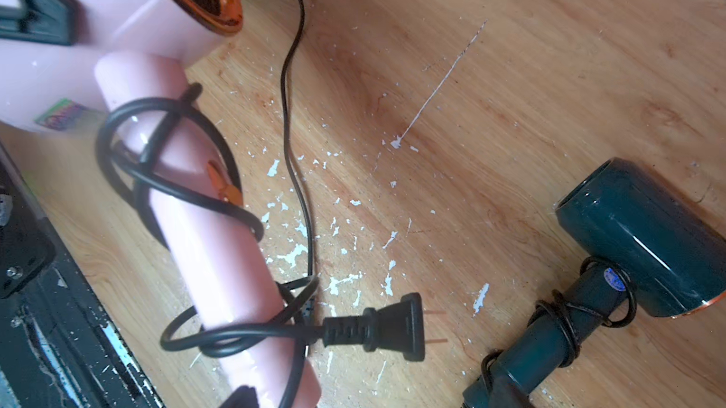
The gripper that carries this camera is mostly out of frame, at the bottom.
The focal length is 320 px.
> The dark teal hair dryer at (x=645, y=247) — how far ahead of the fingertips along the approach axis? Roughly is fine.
15 cm.
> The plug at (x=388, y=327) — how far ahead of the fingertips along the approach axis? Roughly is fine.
4 cm.
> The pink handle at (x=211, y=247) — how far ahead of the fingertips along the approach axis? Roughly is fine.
5 cm.
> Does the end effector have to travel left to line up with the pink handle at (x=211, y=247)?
Yes.
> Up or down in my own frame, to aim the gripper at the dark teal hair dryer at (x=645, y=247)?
Down.
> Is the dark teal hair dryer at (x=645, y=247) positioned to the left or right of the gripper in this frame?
Right.
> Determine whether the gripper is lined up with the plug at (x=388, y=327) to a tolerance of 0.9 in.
Yes.
